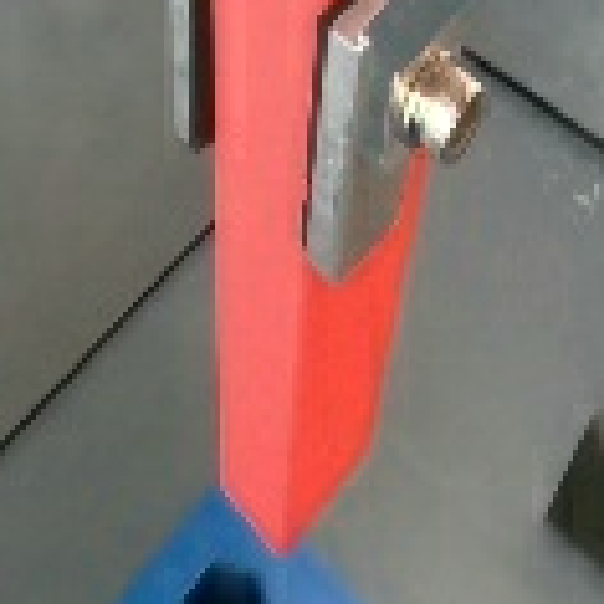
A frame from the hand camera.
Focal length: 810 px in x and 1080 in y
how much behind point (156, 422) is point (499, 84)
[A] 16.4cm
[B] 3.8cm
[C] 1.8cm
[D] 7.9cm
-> [A] 16.4cm
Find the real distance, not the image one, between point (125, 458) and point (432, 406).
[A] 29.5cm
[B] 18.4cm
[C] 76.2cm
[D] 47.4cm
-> [B] 18.4cm
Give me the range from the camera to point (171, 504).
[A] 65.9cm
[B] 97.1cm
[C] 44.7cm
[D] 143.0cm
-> [C] 44.7cm
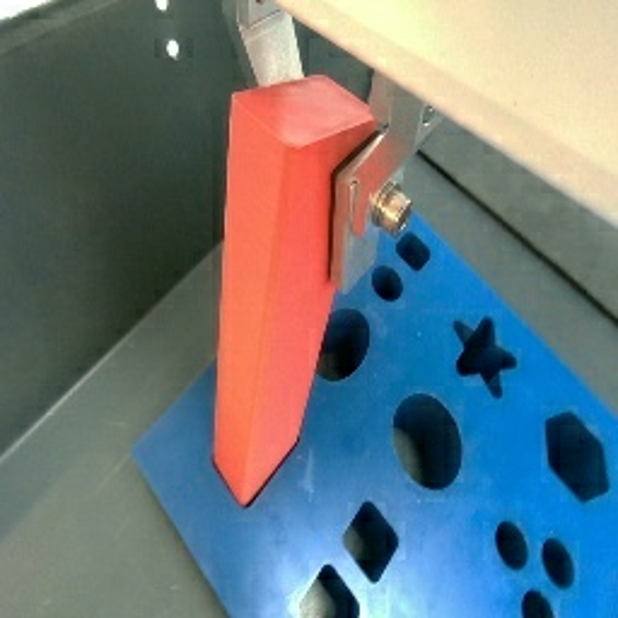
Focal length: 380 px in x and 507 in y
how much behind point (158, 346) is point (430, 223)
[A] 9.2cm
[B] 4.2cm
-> [A] 9.2cm
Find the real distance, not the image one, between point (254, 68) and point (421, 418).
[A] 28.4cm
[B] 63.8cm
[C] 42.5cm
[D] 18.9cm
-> [D] 18.9cm
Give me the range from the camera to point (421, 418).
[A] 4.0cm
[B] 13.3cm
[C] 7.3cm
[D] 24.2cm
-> [D] 24.2cm
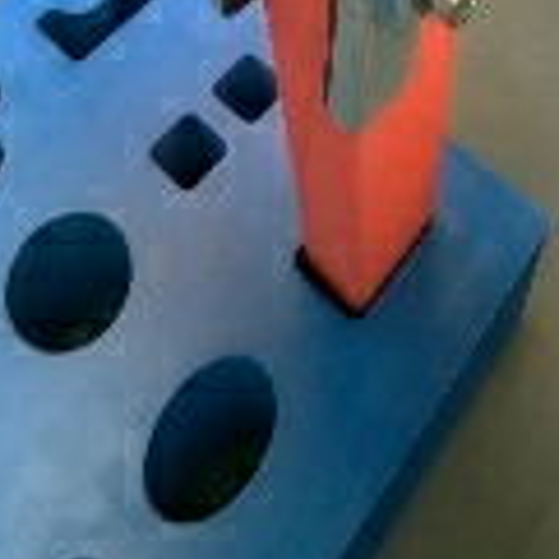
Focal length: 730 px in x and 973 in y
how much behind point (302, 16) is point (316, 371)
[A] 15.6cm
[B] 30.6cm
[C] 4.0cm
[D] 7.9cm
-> [D] 7.9cm
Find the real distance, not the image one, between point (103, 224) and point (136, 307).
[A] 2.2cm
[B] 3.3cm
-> [B] 3.3cm
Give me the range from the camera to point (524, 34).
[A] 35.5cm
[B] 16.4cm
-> [A] 35.5cm
